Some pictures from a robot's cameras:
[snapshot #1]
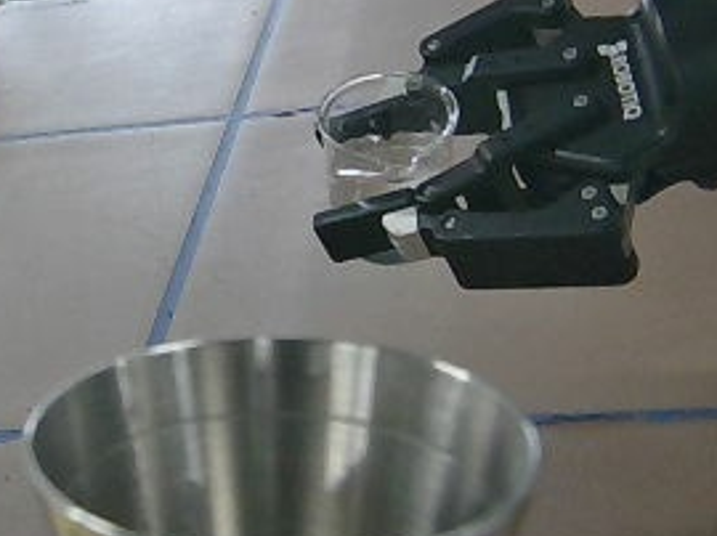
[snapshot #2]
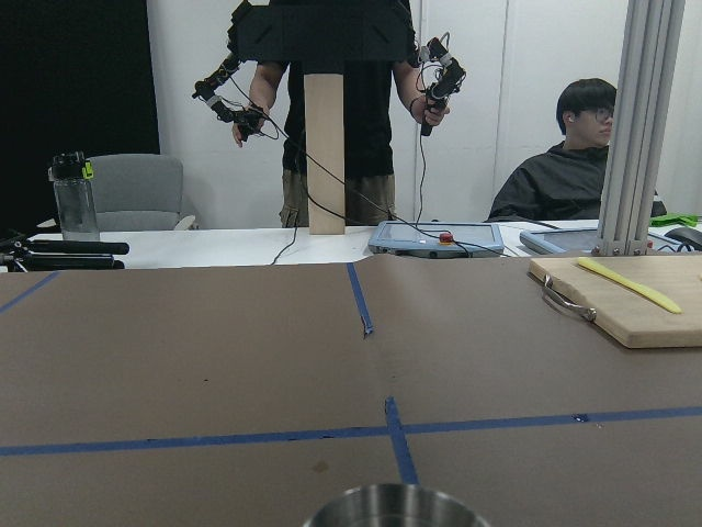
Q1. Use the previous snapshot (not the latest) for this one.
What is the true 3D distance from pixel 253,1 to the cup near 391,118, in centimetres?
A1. 81.4

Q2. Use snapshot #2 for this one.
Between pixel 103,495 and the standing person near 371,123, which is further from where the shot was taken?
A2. standing person near 371,123

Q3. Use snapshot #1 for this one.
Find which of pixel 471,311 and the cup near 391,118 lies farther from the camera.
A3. pixel 471,311

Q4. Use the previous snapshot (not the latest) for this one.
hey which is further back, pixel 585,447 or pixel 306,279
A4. pixel 306,279

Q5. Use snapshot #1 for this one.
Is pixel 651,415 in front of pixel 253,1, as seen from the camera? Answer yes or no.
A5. yes

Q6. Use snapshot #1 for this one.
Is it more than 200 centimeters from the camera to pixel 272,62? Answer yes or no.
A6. no

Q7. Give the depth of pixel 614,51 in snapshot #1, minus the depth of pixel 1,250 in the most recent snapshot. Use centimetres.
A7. -48.0

